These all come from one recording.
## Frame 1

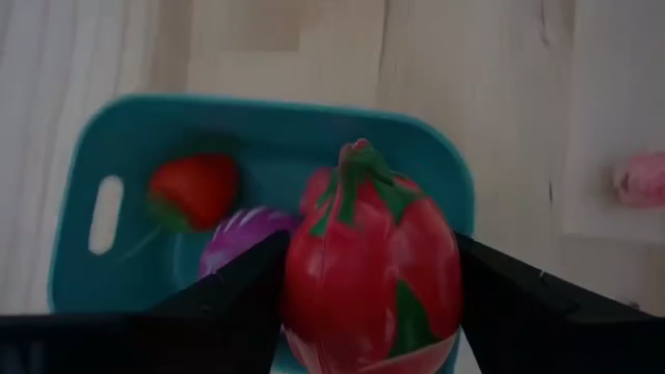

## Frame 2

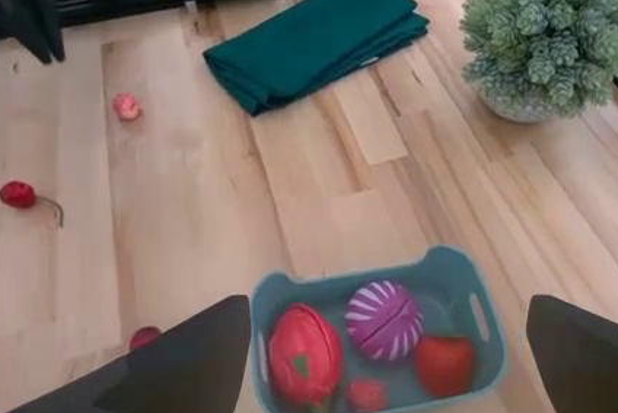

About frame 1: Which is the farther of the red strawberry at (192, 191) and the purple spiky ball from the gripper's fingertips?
The red strawberry
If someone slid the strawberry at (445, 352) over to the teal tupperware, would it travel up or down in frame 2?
Up
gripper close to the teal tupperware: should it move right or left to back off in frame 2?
Left
